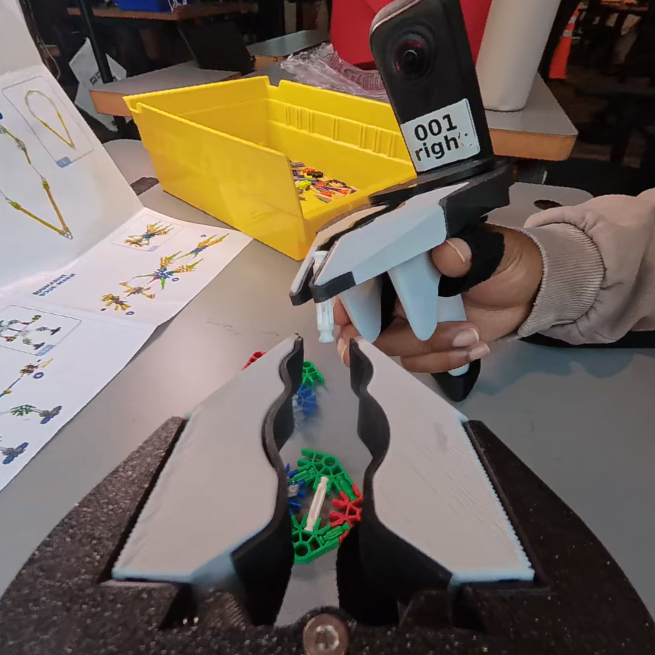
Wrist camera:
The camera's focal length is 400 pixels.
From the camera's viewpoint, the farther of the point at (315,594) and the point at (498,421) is the point at (498,421).
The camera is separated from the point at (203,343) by 323 millimeters.
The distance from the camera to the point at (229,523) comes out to 67 millimeters.
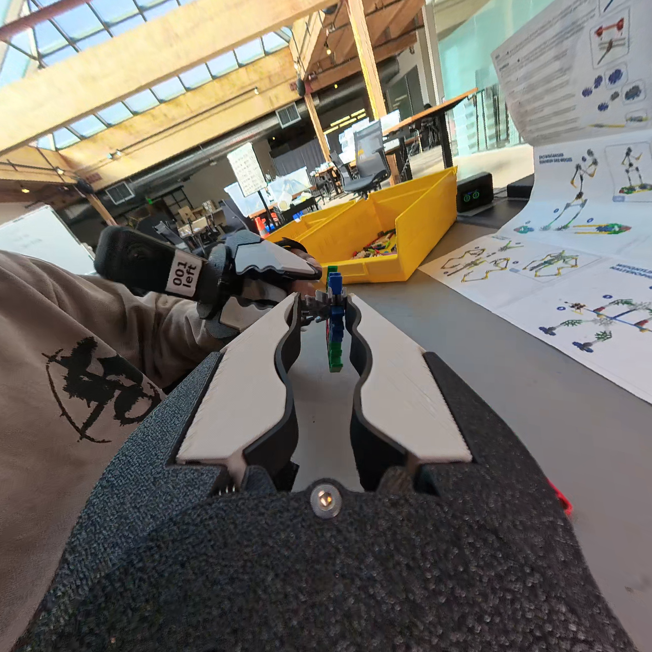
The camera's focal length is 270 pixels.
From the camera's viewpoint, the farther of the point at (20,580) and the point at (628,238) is the point at (628,238).
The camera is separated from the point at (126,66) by 3779 millimeters.
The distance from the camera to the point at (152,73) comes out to 3868 millimeters.
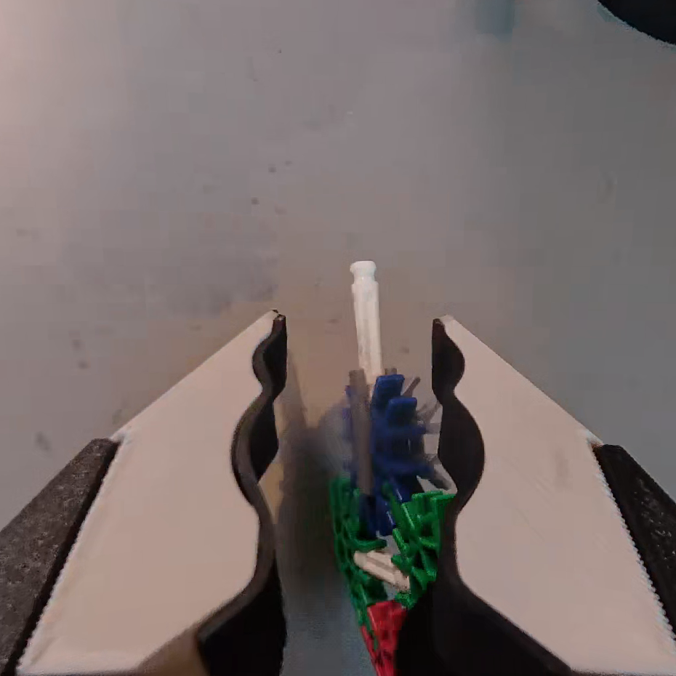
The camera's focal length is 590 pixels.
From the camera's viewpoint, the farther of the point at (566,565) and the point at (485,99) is the point at (485,99).
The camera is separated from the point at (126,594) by 70 millimeters.
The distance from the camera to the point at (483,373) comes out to 111 millimeters.
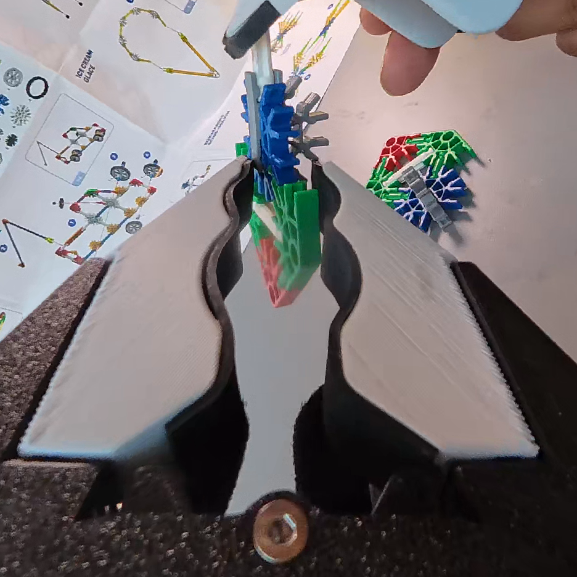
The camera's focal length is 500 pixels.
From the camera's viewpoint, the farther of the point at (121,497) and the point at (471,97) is the point at (471,97).
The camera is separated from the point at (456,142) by 254 millimeters.
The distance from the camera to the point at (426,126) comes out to 281 millimeters.
